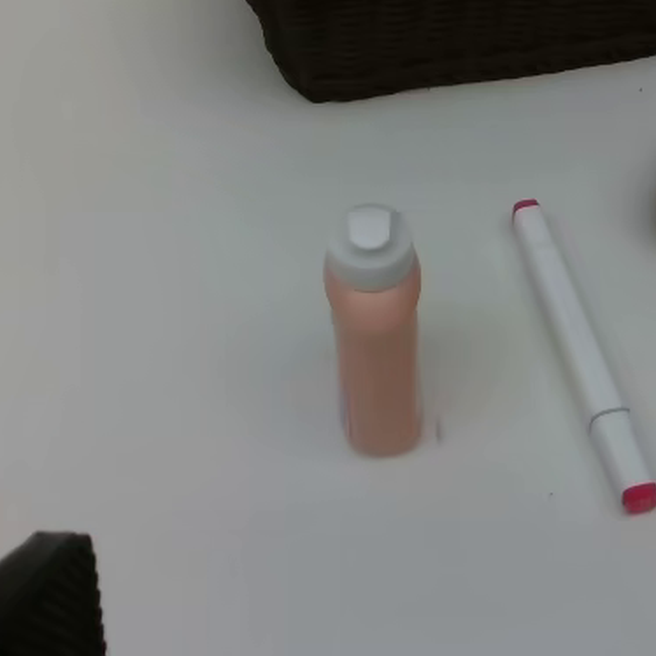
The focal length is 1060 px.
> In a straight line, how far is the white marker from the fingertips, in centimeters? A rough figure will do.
31 cm
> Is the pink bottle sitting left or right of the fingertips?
left
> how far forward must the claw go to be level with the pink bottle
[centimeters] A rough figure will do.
22 cm
